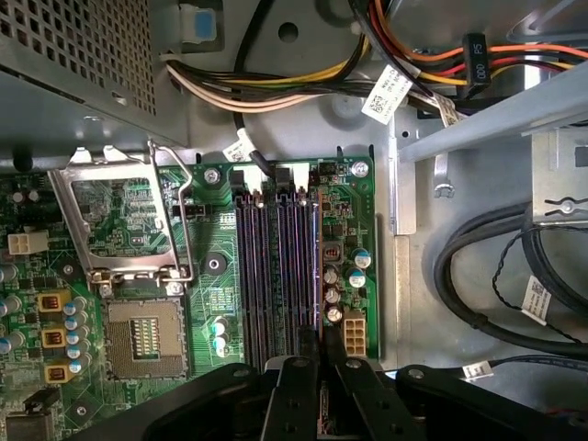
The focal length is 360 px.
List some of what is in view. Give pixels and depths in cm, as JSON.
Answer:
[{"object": "motherboard", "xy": [207, 235], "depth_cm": 18.1}]

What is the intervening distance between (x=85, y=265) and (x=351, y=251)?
0.424 ft

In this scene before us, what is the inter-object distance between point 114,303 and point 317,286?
0.10 meters

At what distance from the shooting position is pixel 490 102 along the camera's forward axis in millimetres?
165

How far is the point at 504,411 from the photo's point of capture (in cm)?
8.4

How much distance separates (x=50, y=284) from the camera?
184 mm

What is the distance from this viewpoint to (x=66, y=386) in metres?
0.19

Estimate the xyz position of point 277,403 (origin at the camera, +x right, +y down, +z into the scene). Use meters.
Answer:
(-0.004, 0.044, 0.089)

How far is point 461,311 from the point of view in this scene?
0.19 metres

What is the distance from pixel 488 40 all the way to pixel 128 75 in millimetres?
149

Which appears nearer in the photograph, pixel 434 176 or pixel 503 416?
pixel 503 416

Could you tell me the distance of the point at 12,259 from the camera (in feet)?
0.58

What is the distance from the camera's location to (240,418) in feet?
0.33

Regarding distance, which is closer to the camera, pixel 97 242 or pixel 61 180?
pixel 61 180

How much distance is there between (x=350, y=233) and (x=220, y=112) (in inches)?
3.57

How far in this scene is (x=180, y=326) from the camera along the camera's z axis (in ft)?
0.60

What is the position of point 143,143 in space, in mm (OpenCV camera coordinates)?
(-64, -34, 152)
